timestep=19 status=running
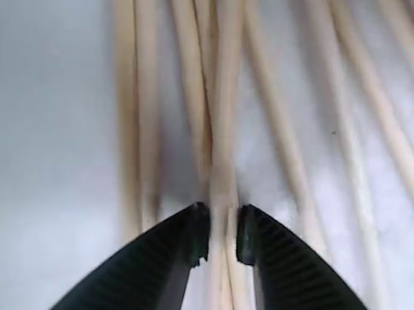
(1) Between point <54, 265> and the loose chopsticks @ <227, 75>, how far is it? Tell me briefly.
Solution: roughly 9.8 cm
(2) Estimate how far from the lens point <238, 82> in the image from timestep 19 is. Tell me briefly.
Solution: 14.1 cm, roughly.
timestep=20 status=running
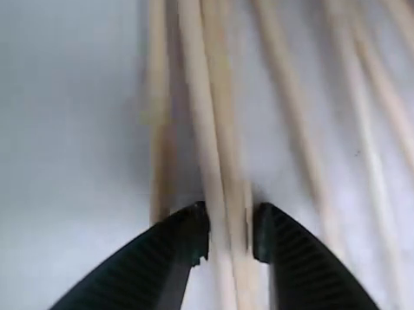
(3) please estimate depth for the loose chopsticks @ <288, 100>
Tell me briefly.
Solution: Roughly 14.2 cm.
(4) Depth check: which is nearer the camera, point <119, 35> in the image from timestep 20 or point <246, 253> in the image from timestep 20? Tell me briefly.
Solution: Pretty sure it's point <119, 35> in the image from timestep 20.
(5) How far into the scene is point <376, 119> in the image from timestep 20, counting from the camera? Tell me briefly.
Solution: It's about 14.3 cm away.
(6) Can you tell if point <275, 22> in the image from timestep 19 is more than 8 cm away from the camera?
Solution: yes
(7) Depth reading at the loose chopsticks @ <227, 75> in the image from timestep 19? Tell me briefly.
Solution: It's 13.7 cm away.
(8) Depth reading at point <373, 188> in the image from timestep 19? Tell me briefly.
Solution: 15.4 cm or so.
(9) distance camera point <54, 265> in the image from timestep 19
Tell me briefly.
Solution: About 15.4 cm from the camera.
